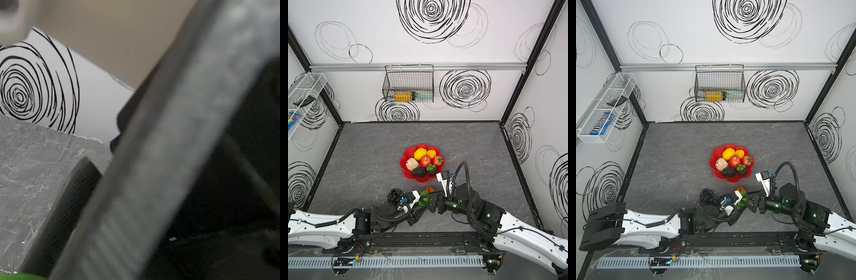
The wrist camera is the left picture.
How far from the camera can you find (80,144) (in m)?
0.638

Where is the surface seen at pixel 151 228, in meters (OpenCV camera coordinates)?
(0.001, 0.012, 0.049)

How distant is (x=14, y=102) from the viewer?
77.0cm

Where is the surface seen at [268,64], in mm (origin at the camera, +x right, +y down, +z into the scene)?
(17, -9, 59)

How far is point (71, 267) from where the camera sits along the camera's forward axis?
0.046 metres

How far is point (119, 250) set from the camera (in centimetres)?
4.8

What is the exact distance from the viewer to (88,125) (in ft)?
2.372

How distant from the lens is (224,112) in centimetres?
5.4

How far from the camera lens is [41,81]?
72.8 centimetres

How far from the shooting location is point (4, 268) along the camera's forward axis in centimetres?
34.4

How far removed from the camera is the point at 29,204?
455 mm
